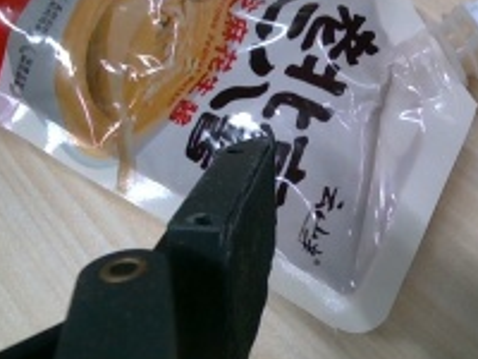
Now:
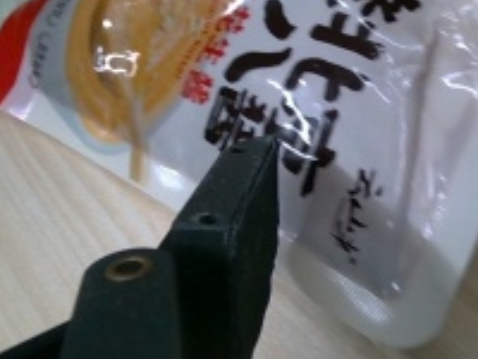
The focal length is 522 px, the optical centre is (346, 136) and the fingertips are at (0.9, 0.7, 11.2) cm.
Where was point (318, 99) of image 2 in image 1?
[291, 127]
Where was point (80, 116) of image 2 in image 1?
[68, 130]
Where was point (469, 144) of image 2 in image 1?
[415, 169]
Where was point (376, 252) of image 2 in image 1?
[337, 255]
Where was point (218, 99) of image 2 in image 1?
[200, 122]
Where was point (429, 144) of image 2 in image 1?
[382, 168]
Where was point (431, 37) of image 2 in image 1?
[386, 78]
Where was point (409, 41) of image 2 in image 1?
[368, 81]
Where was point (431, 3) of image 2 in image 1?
[387, 49]
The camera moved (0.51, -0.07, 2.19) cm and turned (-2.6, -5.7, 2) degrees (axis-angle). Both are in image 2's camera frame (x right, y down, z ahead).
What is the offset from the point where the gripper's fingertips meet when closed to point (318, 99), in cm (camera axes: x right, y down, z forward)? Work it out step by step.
Same point in image 1: (291, 127)
Lens distortion: small
With the camera's turn undone = (291, 127) rotated by (2.6, 5.7, -2) degrees = (342, 104)
Disparity in x = 342 - 318 = 24 px
Pixels from centre = 342 - 346 = -4 px
Depth = (focal length × move right - pixels from centre × move ahead) / disparity = (522 × 0.51 - (-4) × 2.19) / 24 = (266.22 - (-8.76)) / 24 = 274.98 / 24 = 11.5 cm
Right of the camera = (x - centre x) × depth / focal length = (318 - 346) × 11.5 / 522 = -0.6 cm
Down from the camera = (y - centre y) × depth / focal length = (99 - 136) × 11.5 / 522 = -0.8 cm
From the fingertips = (right, down, depth) - fingertips = (-0.6, -0.8, 11.5) - (0.9, 0.7, 11.2) = (-1.5, -1.5, 0.3) cm
Between the fingers? maybe
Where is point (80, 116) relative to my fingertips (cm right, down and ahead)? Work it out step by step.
Same point in image 1: (68, 130)
Lens distortion: small
With the camera's turn undone = (68, 130) rotated by (2.6, 5.7, -2) degrees = (131, 115)
Disparity in x = 131 - 80 = 51 px
Pixels from centre = 131 - 346 = -215 px
Depth = (focal length × move right - pixels from centre × move ahead) / disparity = (522 × 0.51 - (-215) × 2.19) / 51 = (266.22 - (-470.85)) / 51 = 737.07 / 51 = 14.5 cm
Right of the camera = (x - centre x) × depth / focal length = (80 - 346) × 14.5 / 522 = -7.4 cm
Down from the camera = (y - centre y) × depth / focal length = (116 - 136) × 14.5 / 522 = -0.6 cm
From the fingertips = (right, down, depth) - fingertips = (-7.4, -0.6, 14.5) - (0.9, 0.7, 11.2) = (-8.3, -1.3, 3.3) cm
Between the fingers? no
